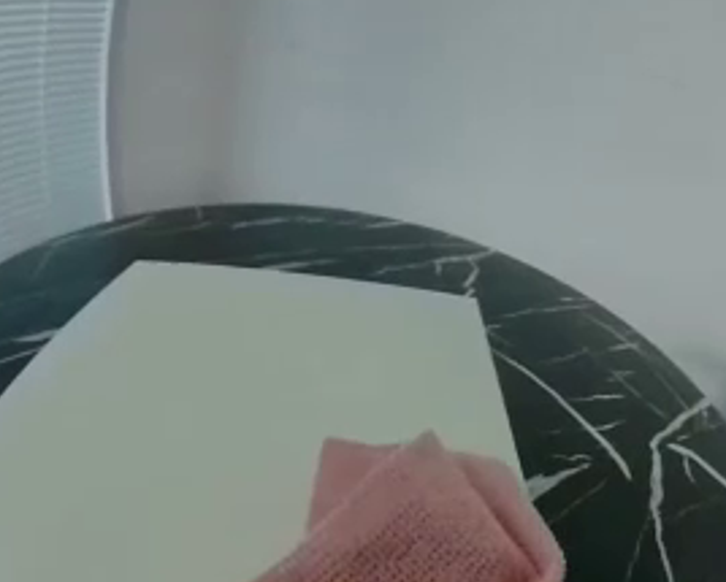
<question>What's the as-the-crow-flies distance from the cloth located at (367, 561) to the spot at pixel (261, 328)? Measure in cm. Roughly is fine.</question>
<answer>16 cm</answer>
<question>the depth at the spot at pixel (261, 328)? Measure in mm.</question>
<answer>242 mm</answer>
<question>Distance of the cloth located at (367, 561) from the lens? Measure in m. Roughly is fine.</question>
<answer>0.11 m</answer>
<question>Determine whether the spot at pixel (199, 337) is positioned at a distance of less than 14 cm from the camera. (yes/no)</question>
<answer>No</answer>
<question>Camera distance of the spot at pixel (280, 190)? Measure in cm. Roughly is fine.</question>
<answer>117 cm</answer>
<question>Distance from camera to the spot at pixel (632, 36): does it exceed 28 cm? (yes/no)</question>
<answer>Yes</answer>
